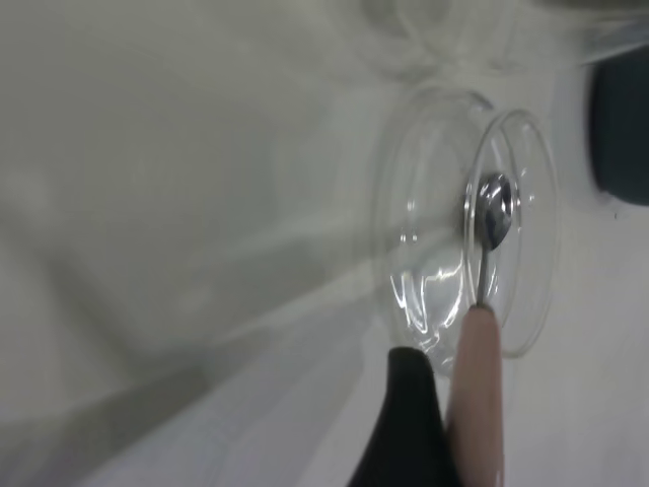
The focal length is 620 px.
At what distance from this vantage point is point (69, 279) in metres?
0.102

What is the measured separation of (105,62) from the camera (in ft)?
0.351

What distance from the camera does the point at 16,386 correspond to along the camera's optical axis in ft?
0.314

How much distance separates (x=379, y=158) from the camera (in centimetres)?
17.6

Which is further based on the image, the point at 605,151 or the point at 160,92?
the point at 605,151

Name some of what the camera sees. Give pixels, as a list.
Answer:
- clear round lid (455, 228)

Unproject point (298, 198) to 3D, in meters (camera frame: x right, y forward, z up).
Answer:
(-0.008, 0.148, 0.013)

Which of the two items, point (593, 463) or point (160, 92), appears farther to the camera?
point (593, 463)

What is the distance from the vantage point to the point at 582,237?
1.120 feet

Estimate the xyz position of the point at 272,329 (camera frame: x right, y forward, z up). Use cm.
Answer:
(-1.4, 14.2, -1.8)

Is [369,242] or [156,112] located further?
[369,242]

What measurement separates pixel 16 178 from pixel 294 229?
6.6cm

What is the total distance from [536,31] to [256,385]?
0.700ft

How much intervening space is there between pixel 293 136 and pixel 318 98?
14mm

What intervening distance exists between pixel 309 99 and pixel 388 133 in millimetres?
36

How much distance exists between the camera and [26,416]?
97 millimetres

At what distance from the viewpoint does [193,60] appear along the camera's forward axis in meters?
0.122

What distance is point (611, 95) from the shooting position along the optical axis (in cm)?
32.6
